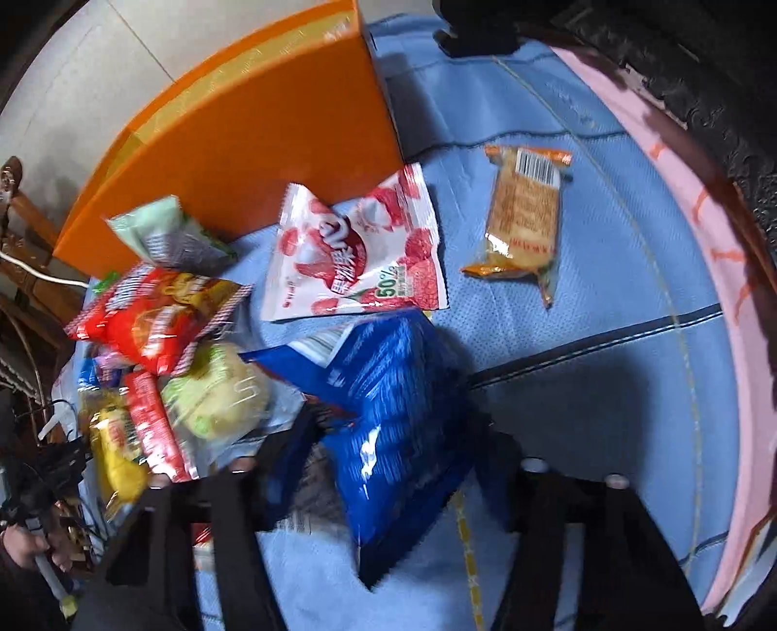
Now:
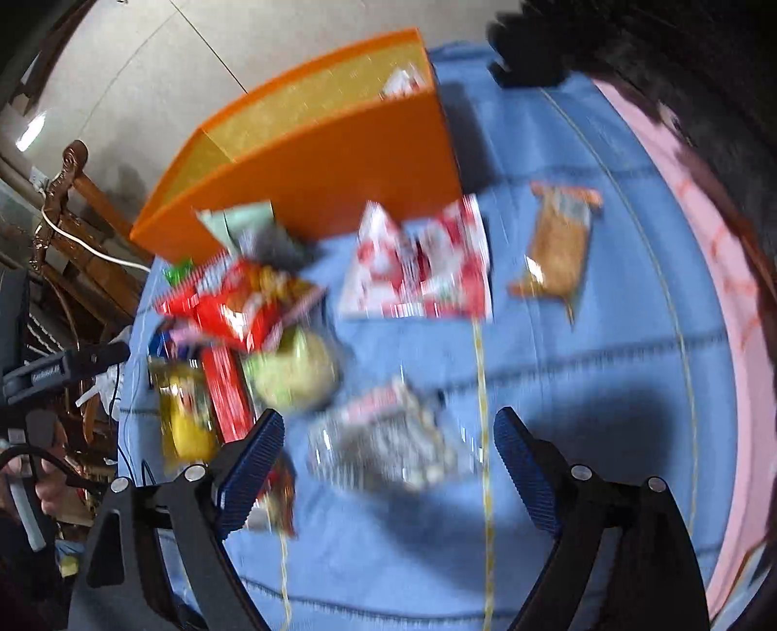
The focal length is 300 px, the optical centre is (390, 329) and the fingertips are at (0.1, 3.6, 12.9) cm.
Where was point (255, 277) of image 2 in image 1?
[167, 286]
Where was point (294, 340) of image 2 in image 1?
[211, 356]
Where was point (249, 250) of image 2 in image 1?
[161, 255]
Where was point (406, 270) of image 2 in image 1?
[337, 257]
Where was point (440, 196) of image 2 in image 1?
[377, 168]
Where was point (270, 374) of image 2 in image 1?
[190, 399]
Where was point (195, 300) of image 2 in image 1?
[106, 319]
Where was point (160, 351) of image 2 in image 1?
[92, 380]
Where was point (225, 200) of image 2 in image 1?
[131, 202]
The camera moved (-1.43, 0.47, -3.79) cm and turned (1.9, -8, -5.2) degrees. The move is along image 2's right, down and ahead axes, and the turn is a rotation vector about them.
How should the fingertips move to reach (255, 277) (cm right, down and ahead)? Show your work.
Same point in image 1: (167, 286)
Lens distortion: too large to triangulate
Depth by eye ≈ 21.1 cm
Right of the camera ≈ -10.4 cm
Down from the camera ≈ -4.0 cm
Offset = (right, down, depth) - fingertips = (-10.4, -4.0, 21.1) - (0.1, 3.6, 12.9) = (-10.5, -7.6, 8.2) cm
Between the fingers? no
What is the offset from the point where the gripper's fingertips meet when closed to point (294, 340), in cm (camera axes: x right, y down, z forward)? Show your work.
Same point in image 1: (211, 356)
Lens distortion: too large to triangulate
Depth by eye ≈ 19.0 cm
Right of the camera ≈ -6.3 cm
Down from the camera ≈ 0.7 cm
Offset = (right, down, depth) - fingertips = (-6.3, 0.7, 19.0) - (0.1, 3.6, 12.9) = (-6.4, -2.9, 6.1) cm
Between the fingers? no
